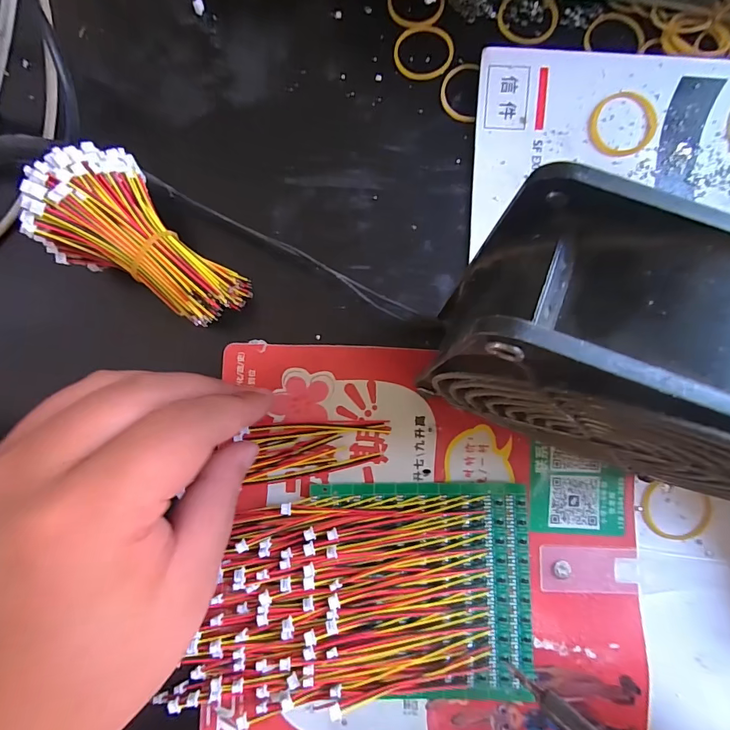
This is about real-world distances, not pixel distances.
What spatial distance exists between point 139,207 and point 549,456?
218 millimetres

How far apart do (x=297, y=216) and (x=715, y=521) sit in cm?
25.2

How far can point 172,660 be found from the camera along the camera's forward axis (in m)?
0.13

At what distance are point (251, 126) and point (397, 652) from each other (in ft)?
0.87

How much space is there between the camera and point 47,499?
3.95 inches

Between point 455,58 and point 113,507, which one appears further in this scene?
point 455,58

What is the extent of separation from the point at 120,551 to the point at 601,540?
0.20 metres

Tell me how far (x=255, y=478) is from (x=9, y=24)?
0.24 metres

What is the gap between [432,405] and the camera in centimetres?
19.3

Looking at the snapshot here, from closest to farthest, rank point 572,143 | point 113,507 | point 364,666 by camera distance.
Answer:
point 113,507
point 364,666
point 572,143

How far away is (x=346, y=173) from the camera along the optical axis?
207mm

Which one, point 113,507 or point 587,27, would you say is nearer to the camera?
point 113,507

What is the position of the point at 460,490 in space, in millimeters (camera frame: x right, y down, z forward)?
(44, 59, 188)

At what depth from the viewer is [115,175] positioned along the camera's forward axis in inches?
6.71

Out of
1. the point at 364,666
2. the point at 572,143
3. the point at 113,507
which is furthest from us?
the point at 572,143

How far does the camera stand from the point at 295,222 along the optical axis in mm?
205

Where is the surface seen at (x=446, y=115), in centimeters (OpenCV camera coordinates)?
(4.2, -12.9, 20.8)

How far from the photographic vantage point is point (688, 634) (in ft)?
0.61

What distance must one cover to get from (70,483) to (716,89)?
0.32 m

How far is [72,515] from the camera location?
0.325 ft

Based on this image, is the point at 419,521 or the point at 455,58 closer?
the point at 419,521

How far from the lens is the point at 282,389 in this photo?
0.648 feet

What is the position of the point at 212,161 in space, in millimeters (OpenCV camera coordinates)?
(-80, -106, 210)
